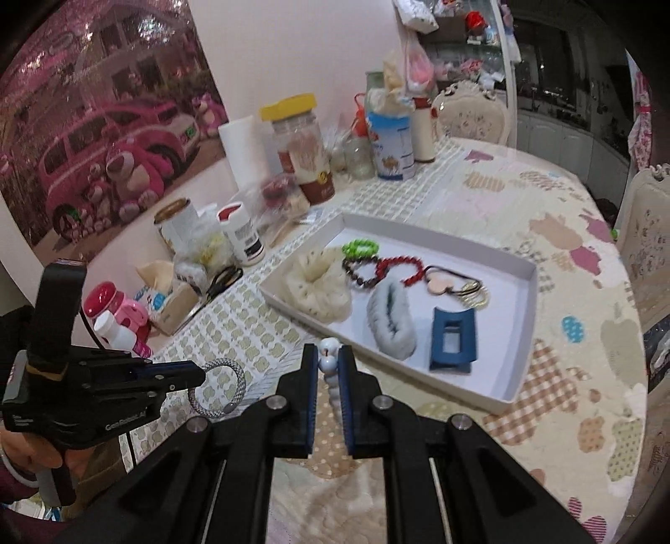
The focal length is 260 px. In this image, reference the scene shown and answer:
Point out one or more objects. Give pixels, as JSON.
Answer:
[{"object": "white bead bracelet", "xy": [331, 376]}]

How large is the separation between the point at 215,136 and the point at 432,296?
0.529 m

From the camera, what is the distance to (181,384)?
0.173m

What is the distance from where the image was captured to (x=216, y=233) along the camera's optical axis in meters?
0.440

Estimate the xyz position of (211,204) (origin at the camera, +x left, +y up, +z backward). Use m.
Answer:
(0.240, 0.176, -0.494)

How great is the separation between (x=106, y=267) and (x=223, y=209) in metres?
0.260

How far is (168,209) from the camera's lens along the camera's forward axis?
15.06 inches

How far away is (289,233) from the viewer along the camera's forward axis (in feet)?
1.633

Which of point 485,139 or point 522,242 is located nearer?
point 522,242

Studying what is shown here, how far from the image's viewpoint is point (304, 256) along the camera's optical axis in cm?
35.7

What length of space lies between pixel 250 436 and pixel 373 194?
552mm

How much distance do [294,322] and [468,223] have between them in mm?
341

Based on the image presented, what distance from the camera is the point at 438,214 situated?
42.9 centimetres

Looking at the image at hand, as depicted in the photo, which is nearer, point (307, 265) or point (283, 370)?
point (283, 370)

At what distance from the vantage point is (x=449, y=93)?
99.1 cm

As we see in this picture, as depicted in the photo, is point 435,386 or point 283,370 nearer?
point 435,386

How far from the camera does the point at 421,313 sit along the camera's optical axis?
29.0 centimetres

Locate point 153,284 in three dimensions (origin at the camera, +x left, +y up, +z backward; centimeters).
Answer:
(30.4, 0.3, -38.8)
